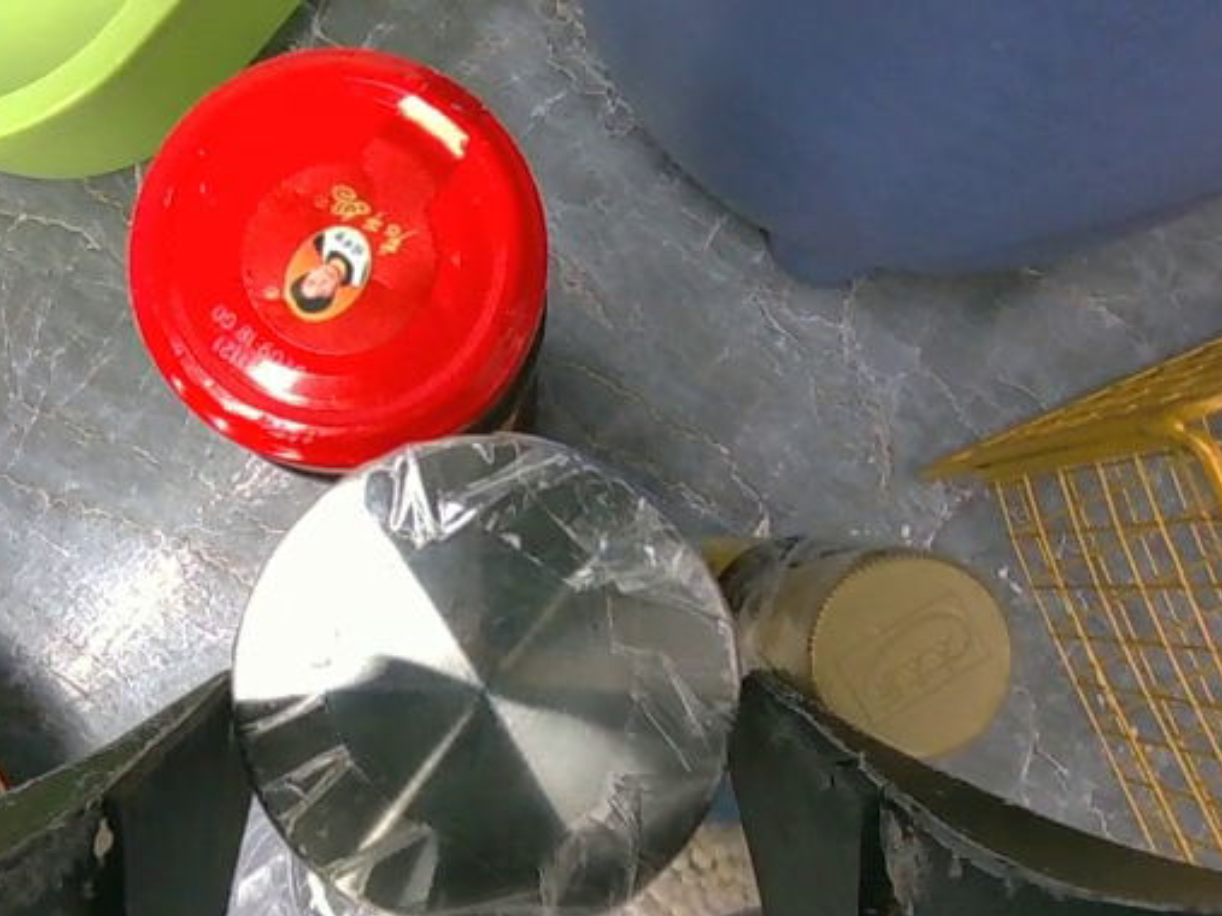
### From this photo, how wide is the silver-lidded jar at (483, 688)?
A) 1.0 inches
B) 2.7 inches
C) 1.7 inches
B

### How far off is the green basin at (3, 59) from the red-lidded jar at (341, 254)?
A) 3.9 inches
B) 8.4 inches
B

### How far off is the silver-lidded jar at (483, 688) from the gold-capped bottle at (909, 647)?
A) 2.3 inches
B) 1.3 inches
A

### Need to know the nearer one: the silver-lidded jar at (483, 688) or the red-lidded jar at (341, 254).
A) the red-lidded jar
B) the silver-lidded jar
B

